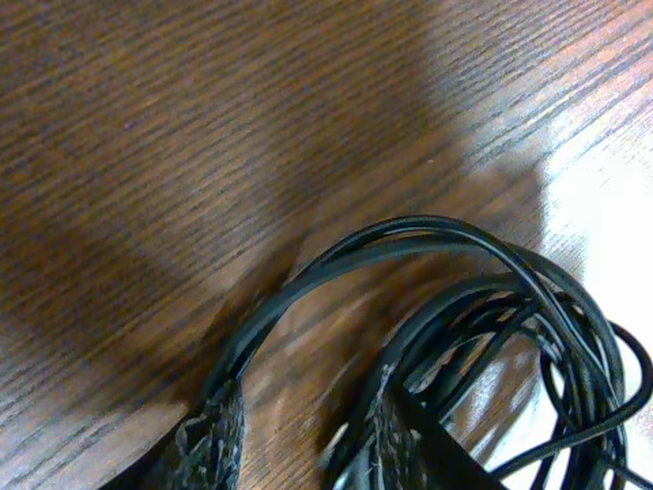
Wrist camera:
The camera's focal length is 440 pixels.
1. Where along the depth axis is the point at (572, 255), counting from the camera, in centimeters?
15.8
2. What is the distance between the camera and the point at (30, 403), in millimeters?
79
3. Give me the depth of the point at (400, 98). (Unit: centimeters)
10.6
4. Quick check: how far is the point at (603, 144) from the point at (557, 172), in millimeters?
26
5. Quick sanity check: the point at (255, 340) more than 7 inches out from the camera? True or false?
False.
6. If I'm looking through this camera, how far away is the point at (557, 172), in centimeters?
14.3
